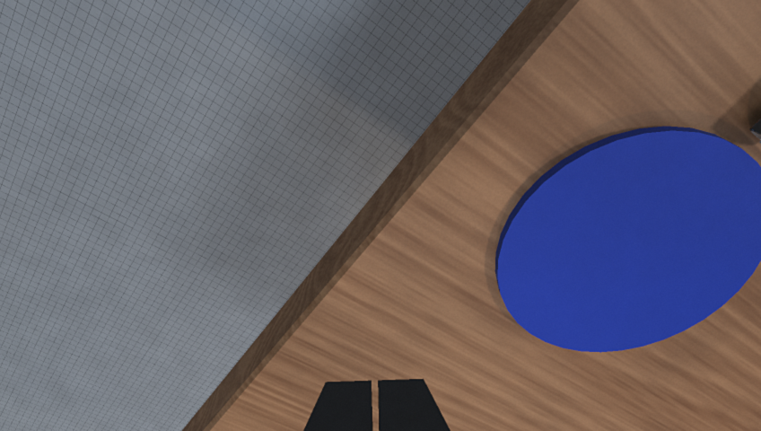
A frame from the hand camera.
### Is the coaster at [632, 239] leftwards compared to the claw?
nope

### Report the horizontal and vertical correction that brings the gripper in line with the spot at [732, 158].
11.6 cm to the right, 1.1 cm up

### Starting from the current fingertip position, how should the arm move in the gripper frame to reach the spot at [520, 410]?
6.9 cm to the right, 11.8 cm down, 9.5 cm forward

